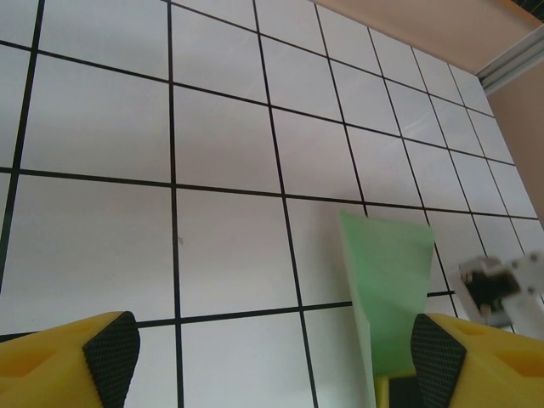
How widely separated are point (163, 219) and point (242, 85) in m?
0.166

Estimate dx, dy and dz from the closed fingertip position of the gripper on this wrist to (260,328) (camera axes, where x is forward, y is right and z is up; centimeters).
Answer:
(15.6, -0.9, -5.7)

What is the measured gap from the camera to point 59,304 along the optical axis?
19.6 cm

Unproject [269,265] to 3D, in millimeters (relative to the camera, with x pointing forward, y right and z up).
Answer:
(274, -1, -48)

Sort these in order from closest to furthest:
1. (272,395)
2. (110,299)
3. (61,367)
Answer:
1. (61,367)
2. (110,299)
3. (272,395)

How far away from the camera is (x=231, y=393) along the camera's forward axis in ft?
0.732

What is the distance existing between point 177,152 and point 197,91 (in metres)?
0.070

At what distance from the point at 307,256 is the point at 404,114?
0.286 meters

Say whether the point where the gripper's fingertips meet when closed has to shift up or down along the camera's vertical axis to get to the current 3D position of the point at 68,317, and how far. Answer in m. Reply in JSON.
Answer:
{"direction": "down", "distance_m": 0.031}

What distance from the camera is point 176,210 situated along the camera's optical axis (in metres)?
0.253

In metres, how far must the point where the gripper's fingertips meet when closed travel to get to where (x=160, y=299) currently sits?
0.153

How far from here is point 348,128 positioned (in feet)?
1.286

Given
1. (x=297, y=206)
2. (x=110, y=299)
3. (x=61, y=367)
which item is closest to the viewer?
(x=61, y=367)

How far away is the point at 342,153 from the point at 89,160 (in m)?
0.247

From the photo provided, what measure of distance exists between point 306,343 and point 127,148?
0.669 feet

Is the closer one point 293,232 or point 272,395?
point 272,395

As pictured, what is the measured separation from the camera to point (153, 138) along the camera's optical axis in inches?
10.50

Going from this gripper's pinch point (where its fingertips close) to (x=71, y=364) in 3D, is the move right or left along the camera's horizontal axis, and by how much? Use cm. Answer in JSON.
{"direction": "left", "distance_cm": 4.1}

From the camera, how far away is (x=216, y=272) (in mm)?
250

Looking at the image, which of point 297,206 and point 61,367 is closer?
point 61,367

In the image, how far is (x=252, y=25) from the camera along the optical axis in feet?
1.237

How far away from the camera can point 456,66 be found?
25.87 inches

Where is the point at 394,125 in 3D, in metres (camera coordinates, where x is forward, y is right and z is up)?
(0.443, 0.164, 0.107)

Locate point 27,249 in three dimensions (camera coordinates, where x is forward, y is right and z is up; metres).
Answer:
(0.199, -0.145, -0.026)

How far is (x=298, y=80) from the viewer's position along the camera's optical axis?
0.380 meters

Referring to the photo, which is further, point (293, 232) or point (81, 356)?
point (293, 232)

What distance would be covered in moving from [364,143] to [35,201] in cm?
32.7
